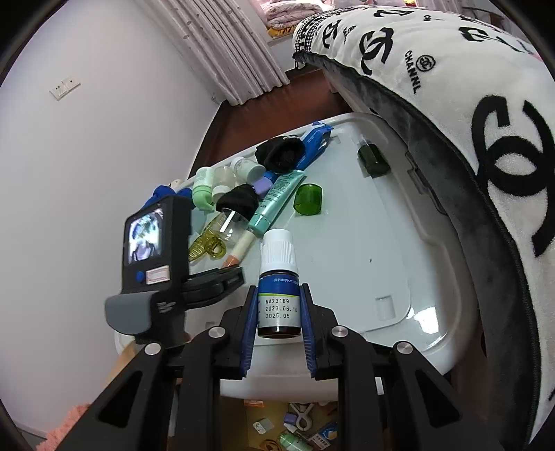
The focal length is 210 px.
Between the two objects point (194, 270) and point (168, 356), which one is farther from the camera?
point (194, 270)

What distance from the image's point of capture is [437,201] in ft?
0.650

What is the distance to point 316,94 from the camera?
1212 millimetres

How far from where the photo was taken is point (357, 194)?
0.865ft

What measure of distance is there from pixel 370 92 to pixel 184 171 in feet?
3.612

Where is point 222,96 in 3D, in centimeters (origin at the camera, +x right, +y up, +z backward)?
(-52.0, 131.0, -157.9)

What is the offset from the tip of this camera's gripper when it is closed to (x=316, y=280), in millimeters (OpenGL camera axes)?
(41, -9, -106)

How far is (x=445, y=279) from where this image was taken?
16.6 cm

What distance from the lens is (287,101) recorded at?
1.319 m

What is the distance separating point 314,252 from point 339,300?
68 mm

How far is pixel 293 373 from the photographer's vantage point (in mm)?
193

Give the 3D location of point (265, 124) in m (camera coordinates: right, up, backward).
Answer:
(-0.092, 0.769, -1.265)

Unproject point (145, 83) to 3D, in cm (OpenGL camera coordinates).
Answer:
(-78.5, 91.8, -80.1)

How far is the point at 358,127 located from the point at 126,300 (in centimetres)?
40.2

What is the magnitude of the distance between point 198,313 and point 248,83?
1.837m

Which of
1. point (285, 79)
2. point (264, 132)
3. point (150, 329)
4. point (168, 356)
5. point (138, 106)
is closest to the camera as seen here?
point (168, 356)

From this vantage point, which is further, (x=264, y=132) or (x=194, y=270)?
(x=264, y=132)

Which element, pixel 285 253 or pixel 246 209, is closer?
pixel 285 253

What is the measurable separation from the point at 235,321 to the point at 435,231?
22.1 cm

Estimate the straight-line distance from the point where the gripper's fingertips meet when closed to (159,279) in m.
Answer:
0.099

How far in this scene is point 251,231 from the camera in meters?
0.302

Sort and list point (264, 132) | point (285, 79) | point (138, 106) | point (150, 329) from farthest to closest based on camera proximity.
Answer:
point (285, 79)
point (264, 132)
point (138, 106)
point (150, 329)

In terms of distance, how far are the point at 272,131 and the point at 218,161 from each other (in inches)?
15.54

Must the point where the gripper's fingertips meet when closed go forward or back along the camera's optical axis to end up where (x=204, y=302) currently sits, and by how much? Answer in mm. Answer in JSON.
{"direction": "forward", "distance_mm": 34}

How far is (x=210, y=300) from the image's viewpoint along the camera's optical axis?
169mm

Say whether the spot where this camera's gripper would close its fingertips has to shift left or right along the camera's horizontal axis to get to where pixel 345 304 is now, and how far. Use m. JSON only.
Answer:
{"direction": "right", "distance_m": 0.067}

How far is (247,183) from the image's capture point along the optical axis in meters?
0.336
